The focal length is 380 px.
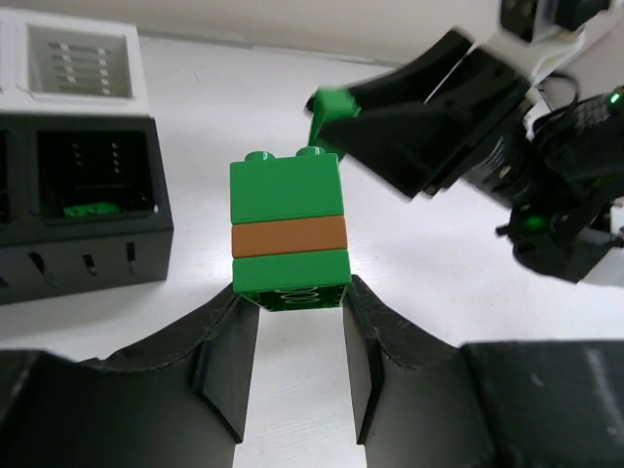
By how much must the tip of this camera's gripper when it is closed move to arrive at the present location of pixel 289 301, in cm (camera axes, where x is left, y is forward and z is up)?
(0.3, -1.7, -0.5)

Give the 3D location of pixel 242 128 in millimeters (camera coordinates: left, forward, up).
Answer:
(99, 521, 152)

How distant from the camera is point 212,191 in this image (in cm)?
46.3

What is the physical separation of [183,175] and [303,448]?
331mm

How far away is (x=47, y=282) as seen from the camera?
1.037 feet

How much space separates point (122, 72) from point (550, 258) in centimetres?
44.1

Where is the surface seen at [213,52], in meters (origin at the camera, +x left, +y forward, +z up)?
(0.150, 0.559, 0.276)

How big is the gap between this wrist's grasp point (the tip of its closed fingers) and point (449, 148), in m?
0.157

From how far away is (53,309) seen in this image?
35.0 cm

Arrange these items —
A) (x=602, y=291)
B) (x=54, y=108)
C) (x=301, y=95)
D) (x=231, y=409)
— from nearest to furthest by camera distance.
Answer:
(x=231, y=409) < (x=54, y=108) < (x=301, y=95) < (x=602, y=291)

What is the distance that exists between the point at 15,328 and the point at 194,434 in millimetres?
359

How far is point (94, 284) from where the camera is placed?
34.9 cm

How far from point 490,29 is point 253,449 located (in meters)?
0.815

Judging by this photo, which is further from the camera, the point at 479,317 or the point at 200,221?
the point at 479,317

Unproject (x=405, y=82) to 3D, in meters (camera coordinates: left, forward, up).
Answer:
(-0.064, 0.269, 0.111)

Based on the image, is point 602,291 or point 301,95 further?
point 602,291

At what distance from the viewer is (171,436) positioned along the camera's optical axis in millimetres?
65

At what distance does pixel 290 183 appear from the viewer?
107mm

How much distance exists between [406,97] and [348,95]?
5.1 centimetres

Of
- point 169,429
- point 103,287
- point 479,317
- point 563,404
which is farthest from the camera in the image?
point 479,317

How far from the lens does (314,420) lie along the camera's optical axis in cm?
39.9

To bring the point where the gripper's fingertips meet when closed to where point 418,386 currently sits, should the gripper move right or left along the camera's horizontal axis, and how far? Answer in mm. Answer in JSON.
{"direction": "right", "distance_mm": 19}

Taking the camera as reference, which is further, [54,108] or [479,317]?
[479,317]

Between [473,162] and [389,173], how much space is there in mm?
57

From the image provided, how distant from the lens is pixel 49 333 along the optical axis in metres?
0.341

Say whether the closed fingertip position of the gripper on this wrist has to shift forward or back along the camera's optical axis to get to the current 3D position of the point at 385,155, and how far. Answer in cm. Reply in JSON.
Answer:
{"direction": "forward", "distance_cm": 10.5}

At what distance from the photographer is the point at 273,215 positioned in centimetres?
10.5
